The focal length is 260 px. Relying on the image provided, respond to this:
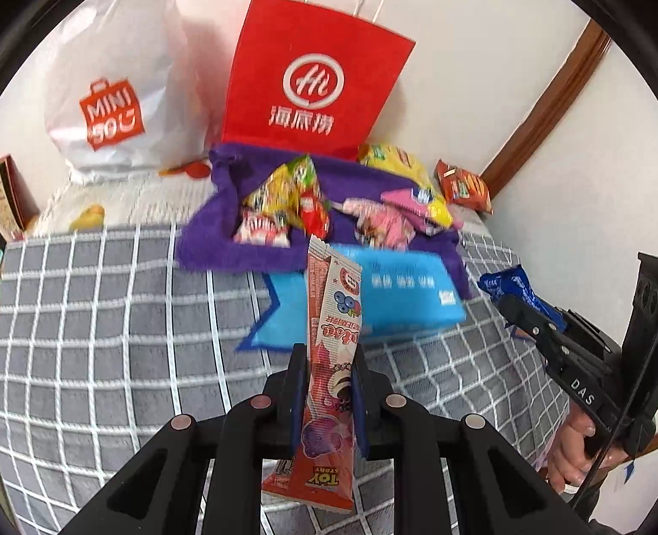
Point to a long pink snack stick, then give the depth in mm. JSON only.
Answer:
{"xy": [331, 373], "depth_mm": 98}

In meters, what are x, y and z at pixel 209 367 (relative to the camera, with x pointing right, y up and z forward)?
(-0.101, -0.083, 0.193)

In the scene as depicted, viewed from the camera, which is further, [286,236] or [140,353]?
[286,236]

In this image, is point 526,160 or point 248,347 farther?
point 526,160

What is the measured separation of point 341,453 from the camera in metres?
0.083

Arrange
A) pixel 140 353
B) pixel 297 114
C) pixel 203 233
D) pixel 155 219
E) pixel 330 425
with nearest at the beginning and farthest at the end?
1. pixel 330 425
2. pixel 140 353
3. pixel 203 233
4. pixel 155 219
5. pixel 297 114

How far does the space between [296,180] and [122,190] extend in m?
0.250

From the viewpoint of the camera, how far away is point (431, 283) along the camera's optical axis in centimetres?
25.9

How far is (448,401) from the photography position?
24.4cm

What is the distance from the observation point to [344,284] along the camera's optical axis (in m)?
0.119

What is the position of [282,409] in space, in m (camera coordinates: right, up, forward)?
(-0.014, -0.043, 0.070)

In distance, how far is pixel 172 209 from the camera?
0.278 metres

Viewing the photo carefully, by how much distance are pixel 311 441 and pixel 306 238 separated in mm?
249

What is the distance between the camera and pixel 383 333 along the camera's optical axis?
23.1cm

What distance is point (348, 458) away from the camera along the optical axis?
0.083 meters

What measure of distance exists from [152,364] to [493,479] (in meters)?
0.234

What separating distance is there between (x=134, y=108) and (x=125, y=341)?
10.63 inches

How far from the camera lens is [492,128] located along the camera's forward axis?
511 mm
